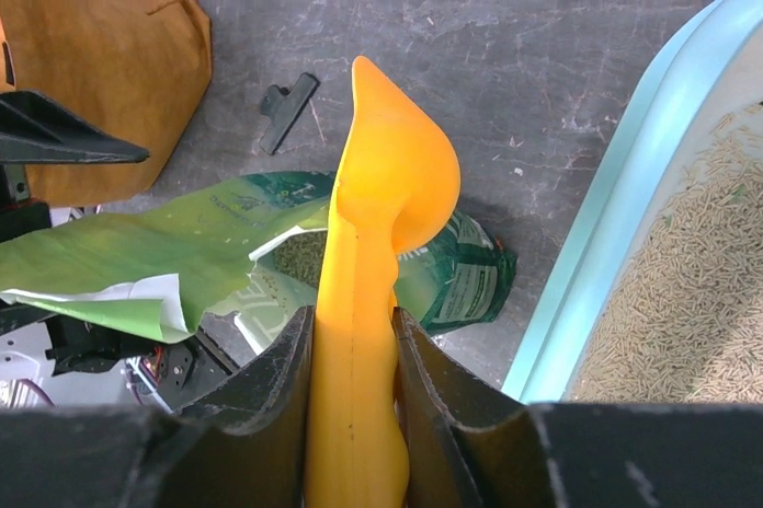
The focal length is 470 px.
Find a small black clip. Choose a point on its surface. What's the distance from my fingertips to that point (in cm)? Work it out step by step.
Where the fingertips would meet: pixel (355, 319), depth ~ 14.9 cm
Small black clip: pixel (284, 101), depth ~ 53.3 cm
Ahead = object depth - fingertip depth = 53.3 - 14.9 = 38.4 cm
Right of the fingertips ~ -8.6 cm
Down from the fingertips ~ -20.2 cm
Total distance = sqrt(ahead**2 + right**2 + down**2) = sqrt(38.4**2 + (-8.6)**2 + (-20.2)**2) = 44.2 cm
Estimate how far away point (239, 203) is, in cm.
30.9
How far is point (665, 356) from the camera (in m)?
0.328
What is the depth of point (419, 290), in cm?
28.9
